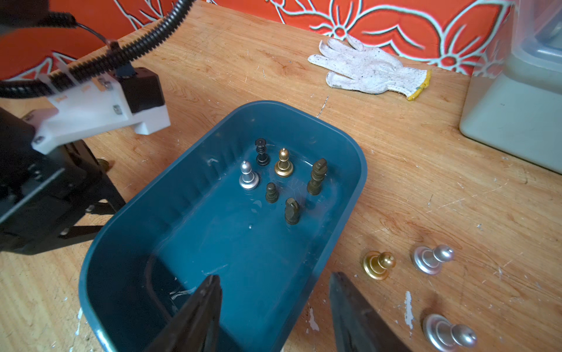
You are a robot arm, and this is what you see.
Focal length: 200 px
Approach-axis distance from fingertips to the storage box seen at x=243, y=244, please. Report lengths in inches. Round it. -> 4 in
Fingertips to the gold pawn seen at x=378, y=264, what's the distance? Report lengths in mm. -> 129 mm
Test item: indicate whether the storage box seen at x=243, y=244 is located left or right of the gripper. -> left
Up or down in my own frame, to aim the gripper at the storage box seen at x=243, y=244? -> down
